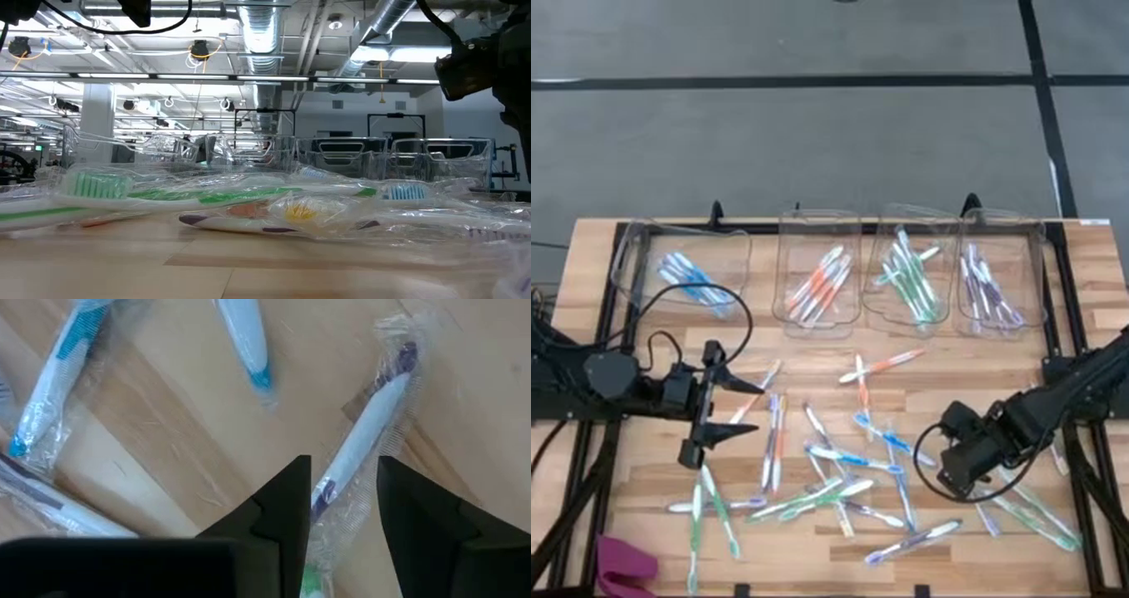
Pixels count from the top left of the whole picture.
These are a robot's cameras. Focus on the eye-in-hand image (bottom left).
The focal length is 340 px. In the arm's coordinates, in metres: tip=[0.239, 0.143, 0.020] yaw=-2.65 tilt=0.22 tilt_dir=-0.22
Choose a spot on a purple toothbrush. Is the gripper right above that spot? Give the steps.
Purple toothbrush: pixel (367, 434)
Going straight down, the gripper lands at: (351, 439)
Offset right in the picture ≈ 0.007 m
Offset up in the picture ≈ 0.002 m
Picture right, in the arm's axes = (cos(yaw), sin(yaw)) = (cos(-2.65), sin(-2.65)) = (-0.882, -0.472)
Picture up, in the arm's axes = (-sin(yaw), cos(yaw)) = (0.472, -0.882)
Move = offset right · picture right + offset up · picture up = 0.007 · (-0.882, -0.472) + 0.002 · (0.472, -0.882) = (-0.005, -0.005) m
New position = tip + move = (0.239, 0.143) + (-0.005, -0.005) = (0.234, 0.138) m
Distance to move = √((-0.005)² + (-0.005)²) = 0.007 m
Lined up (within 0.02 m)? 0.007 < 0.02, so yes
